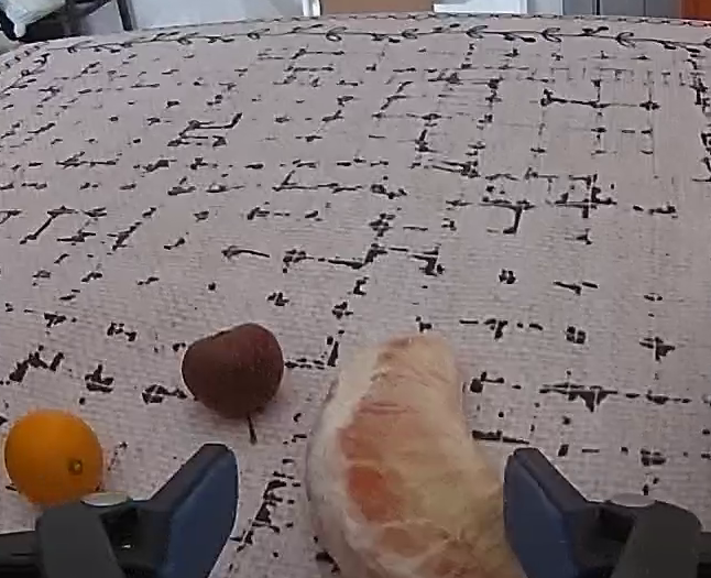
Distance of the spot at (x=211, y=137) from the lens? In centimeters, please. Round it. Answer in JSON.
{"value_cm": 35}

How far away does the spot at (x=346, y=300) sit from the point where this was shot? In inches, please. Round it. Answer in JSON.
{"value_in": 9}

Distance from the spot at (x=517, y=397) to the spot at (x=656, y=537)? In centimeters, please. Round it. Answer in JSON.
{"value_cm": 12}

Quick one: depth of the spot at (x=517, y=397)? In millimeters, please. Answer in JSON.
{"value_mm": 203}

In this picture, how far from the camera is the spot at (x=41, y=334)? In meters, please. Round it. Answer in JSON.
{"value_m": 0.24}

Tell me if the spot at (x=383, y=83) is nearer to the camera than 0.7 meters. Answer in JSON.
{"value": true}

